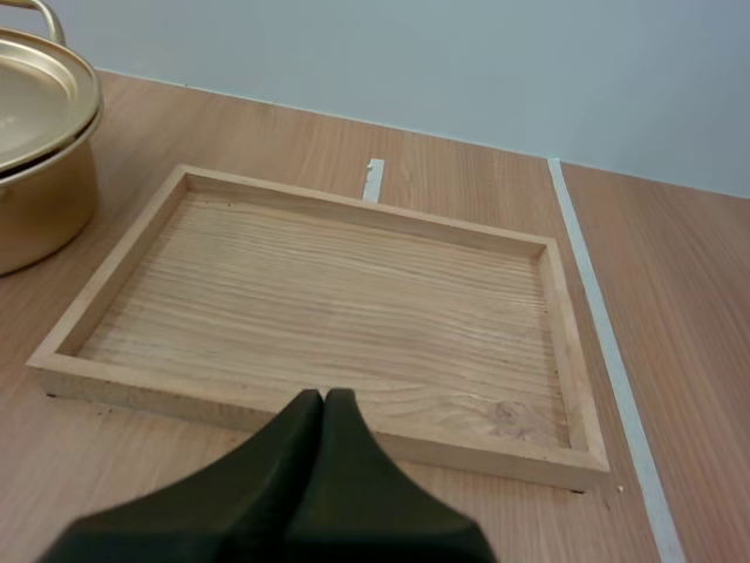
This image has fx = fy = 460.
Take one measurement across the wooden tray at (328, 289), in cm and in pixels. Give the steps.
Actual size: about 26.2 cm
Opposite edges: (93, 275), (585, 366)
Apparent size = sqrt((585 - 93)^2 + (366 - 275)^2) = 500 px
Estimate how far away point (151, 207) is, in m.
0.271
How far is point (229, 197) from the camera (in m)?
0.306
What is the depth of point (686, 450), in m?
0.243
